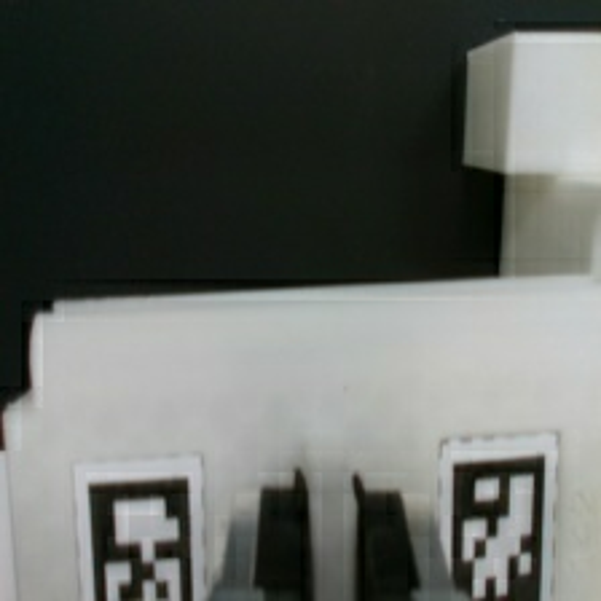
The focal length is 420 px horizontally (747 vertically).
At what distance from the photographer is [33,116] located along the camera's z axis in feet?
0.449

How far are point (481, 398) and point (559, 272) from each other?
0.029 metres

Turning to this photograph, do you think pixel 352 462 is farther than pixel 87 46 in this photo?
No

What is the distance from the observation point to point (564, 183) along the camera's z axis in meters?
0.114

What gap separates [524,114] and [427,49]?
0.037 meters

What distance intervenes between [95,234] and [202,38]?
0.051 metres

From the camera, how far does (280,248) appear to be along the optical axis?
0.145 metres

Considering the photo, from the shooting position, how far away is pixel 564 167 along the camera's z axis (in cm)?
11.4

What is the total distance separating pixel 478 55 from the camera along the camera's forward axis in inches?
5.13

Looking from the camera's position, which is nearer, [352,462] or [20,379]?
[352,462]

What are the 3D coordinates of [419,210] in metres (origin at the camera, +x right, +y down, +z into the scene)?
(0.039, -0.016, 0.145)

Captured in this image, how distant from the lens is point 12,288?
143 mm

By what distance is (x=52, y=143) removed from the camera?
138 millimetres

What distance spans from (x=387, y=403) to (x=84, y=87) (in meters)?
0.110

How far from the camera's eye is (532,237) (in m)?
0.128

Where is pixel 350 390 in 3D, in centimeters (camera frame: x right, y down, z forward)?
(1.2, 1.4, 11.1)
